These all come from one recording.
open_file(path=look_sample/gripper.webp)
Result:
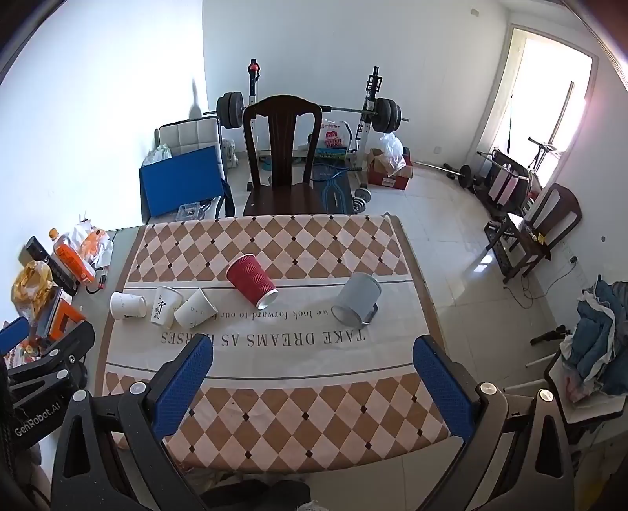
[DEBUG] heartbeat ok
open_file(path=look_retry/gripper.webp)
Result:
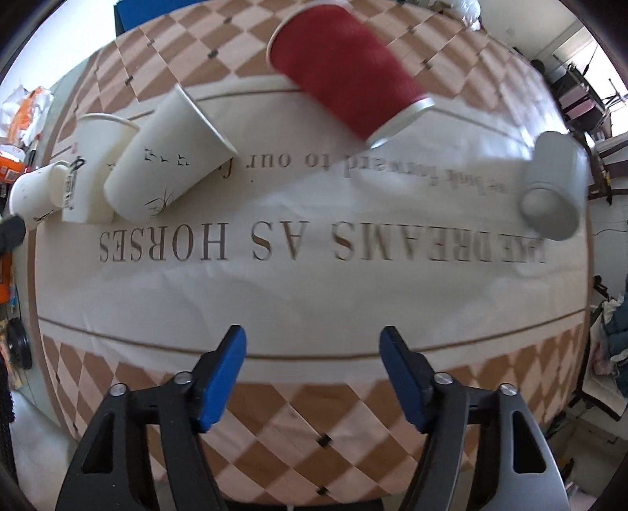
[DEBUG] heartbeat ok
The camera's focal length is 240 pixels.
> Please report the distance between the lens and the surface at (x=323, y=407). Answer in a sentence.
The camera sees the surface at (x=323, y=407) at a depth of 0.177m.
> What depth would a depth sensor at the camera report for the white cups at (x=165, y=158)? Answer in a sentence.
Along the camera's viewing axis, the white cups at (x=165, y=158) are 0.117m out.
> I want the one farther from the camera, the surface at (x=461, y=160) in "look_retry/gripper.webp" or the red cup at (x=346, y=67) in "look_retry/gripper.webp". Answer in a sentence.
Of the surface at (x=461, y=160) in "look_retry/gripper.webp" and the red cup at (x=346, y=67) in "look_retry/gripper.webp", the camera is farther from the surface at (x=461, y=160) in "look_retry/gripper.webp".
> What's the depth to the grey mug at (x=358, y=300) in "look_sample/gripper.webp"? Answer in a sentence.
Measured from the camera, the grey mug at (x=358, y=300) in "look_sample/gripper.webp" is 0.511m away.
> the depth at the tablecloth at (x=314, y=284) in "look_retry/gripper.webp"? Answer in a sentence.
The camera's distance to the tablecloth at (x=314, y=284) in "look_retry/gripper.webp" comes out to 0.178m.
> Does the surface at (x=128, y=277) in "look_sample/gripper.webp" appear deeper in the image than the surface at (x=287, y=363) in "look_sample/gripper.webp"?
yes
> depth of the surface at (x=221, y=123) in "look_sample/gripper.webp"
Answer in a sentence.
Relative to the camera, the surface at (x=221, y=123) in "look_sample/gripper.webp" sits at a depth of 1.620m.
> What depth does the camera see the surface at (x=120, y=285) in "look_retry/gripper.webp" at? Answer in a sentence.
The image puts the surface at (x=120, y=285) in "look_retry/gripper.webp" at a depth of 0.170m.
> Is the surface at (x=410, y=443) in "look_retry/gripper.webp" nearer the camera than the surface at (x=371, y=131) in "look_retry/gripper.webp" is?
no
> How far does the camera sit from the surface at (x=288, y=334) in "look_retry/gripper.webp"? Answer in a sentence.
The scene depth at the surface at (x=288, y=334) in "look_retry/gripper.webp" is 0.177m.
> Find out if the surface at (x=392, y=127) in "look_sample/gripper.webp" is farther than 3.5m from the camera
no
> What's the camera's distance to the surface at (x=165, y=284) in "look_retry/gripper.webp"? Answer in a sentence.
The camera is separated from the surface at (x=165, y=284) in "look_retry/gripper.webp" by 0.172m.
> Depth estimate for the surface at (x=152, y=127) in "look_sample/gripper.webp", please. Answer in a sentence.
The surface at (x=152, y=127) in "look_sample/gripper.webp" appears at a camera distance of 1.022m.
